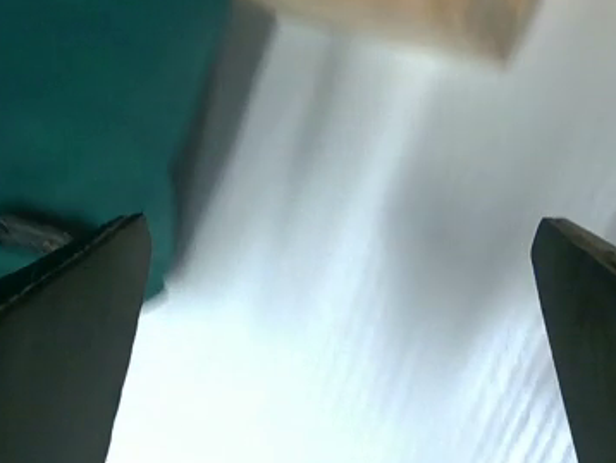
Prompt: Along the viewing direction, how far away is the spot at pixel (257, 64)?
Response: Around 28.1 centimeters.

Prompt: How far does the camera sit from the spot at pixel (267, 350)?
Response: Around 26.9 centimeters.

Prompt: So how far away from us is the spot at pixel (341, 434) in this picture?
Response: Around 25.0 centimeters.

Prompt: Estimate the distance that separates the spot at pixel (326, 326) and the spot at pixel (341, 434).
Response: Around 4.2 centimeters.

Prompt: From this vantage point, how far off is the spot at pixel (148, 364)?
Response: Around 30.1 centimeters.

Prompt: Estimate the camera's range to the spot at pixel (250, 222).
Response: Around 27.4 centimeters.

